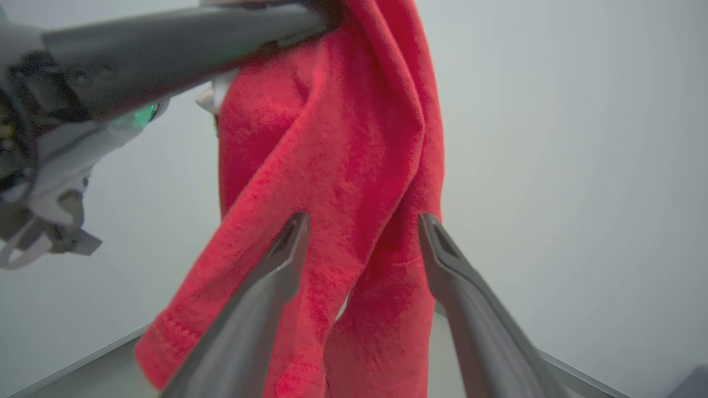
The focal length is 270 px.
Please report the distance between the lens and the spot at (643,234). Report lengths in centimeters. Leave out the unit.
44.5
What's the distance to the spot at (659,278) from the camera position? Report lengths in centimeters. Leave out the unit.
45.0
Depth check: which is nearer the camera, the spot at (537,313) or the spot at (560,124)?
spot at (560,124)
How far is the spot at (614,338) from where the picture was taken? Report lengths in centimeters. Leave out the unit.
51.9
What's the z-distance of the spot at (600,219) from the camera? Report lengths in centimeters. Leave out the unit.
47.7
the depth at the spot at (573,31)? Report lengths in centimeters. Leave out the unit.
41.1
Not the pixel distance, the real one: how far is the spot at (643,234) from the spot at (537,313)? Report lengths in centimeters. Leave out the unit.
26.3
